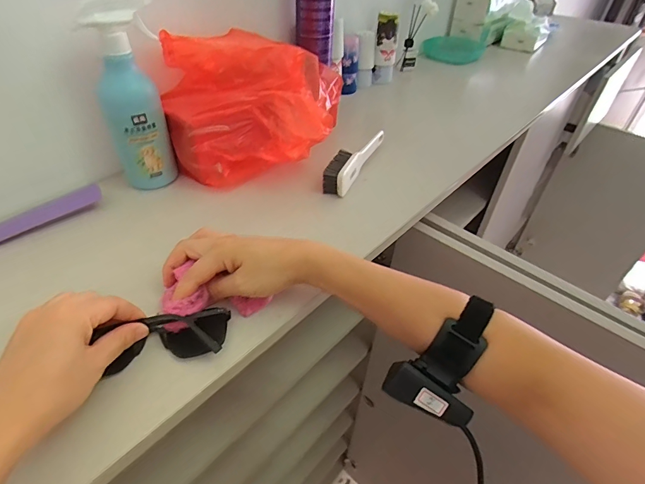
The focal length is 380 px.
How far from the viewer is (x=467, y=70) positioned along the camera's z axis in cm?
107.3

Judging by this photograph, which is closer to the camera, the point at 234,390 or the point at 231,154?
the point at 231,154

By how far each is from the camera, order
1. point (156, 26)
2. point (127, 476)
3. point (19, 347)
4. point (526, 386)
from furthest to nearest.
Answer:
point (156, 26), point (127, 476), point (526, 386), point (19, 347)

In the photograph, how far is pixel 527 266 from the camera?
0.53 m

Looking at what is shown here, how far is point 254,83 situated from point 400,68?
0.55 m

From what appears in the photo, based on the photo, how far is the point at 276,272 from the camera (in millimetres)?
346

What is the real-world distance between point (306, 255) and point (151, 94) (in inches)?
11.87

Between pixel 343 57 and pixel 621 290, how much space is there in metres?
2.35

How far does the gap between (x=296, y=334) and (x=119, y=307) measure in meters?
0.35

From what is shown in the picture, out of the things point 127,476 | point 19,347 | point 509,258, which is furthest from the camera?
point 509,258

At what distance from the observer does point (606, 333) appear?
1.480 feet

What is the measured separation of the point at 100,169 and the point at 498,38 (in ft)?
3.73

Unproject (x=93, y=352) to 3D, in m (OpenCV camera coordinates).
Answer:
(-0.171, 0.082, 0.277)

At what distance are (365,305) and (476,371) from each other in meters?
0.10

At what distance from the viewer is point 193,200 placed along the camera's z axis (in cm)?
57.7

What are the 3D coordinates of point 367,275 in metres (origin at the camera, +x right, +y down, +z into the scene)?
(0.039, 0.030, 0.341)

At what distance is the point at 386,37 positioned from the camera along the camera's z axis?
803mm

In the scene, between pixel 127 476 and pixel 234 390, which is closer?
pixel 127 476

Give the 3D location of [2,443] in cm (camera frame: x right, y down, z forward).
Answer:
(-18.6, 11.7, 21.3)

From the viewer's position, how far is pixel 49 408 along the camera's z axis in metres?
0.24

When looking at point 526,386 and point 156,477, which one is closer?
point 526,386

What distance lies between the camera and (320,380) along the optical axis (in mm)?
754

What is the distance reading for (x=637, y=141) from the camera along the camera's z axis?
5.000 ft
